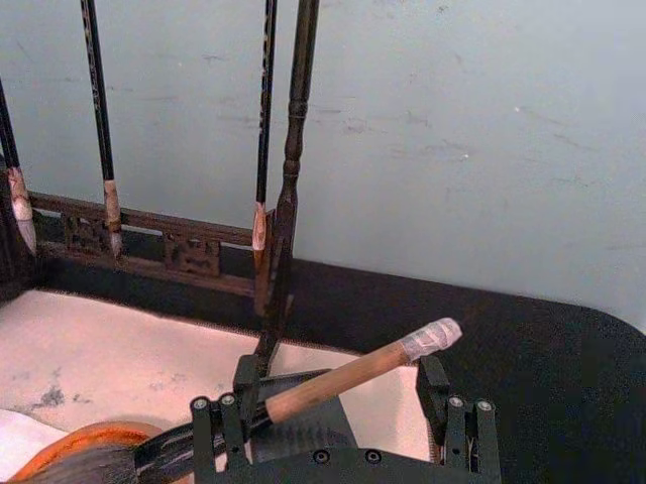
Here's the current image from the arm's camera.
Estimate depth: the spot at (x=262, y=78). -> approx. 0.249 m
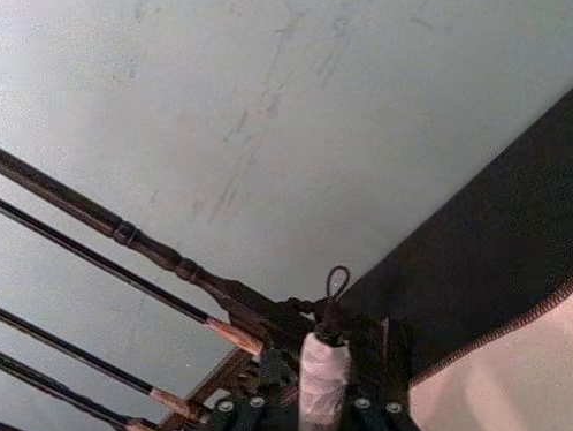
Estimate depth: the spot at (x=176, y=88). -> approx. 0.372 m
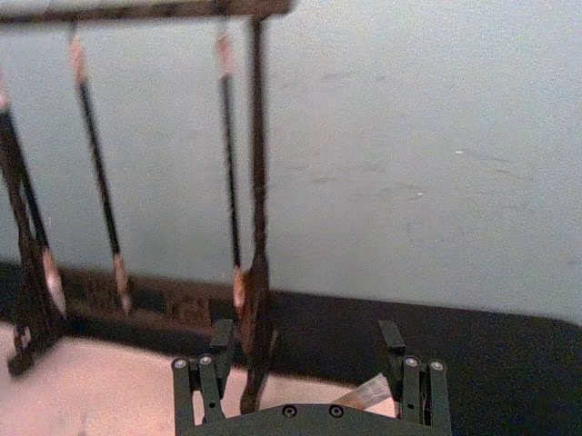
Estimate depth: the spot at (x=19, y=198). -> approx. 0.347 m
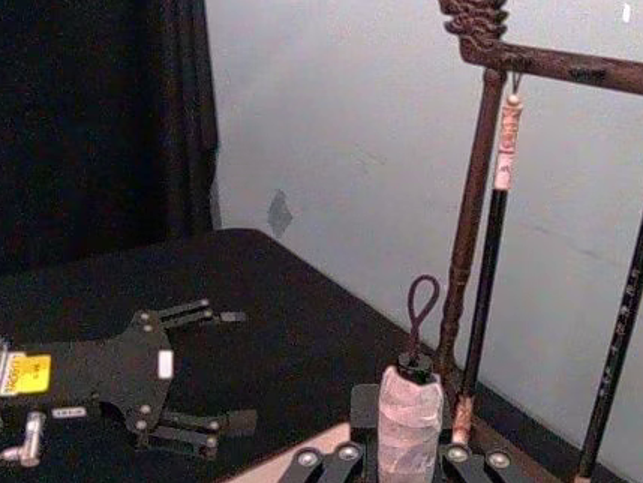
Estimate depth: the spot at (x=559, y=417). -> approx. 0.526 m
